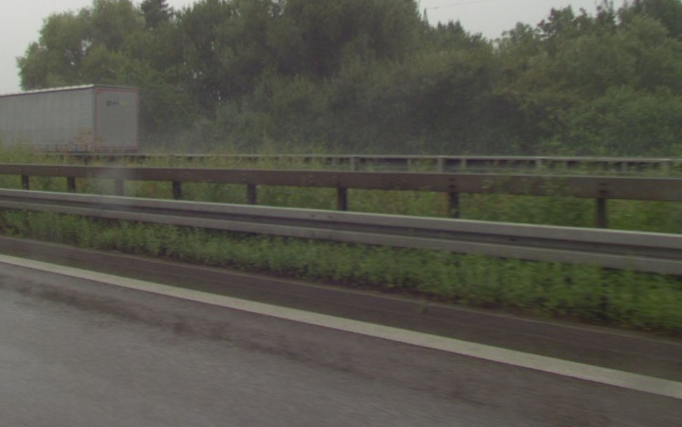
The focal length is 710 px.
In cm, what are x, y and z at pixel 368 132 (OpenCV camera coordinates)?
(134, -391, 3546)

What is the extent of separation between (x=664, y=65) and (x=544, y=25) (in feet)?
148

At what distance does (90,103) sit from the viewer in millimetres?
30237

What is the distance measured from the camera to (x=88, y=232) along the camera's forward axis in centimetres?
969

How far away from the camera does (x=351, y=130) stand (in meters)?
35.0

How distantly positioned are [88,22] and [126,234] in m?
56.6

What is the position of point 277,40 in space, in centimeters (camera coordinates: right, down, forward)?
(-413, -1099, 4531)

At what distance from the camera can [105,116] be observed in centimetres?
2957

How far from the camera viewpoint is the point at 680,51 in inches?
1502

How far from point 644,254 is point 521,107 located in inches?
1029

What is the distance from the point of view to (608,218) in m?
6.34

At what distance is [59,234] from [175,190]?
1836 millimetres

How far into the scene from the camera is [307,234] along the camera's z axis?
7.66 m

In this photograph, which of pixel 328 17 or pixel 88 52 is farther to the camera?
pixel 88 52

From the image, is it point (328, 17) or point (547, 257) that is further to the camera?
point (328, 17)

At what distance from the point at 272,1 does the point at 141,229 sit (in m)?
42.8

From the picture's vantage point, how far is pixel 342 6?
45057 mm

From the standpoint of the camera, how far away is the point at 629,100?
1148 inches

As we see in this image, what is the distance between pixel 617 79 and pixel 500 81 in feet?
27.3

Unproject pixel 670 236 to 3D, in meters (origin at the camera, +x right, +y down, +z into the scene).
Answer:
(2.47, 0.15, 5.80)

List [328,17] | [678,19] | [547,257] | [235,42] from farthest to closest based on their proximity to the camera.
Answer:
[678,19] → [235,42] → [328,17] → [547,257]

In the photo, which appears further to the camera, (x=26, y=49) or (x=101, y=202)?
(x=26, y=49)

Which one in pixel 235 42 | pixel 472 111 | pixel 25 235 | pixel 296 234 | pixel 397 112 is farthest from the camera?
pixel 235 42
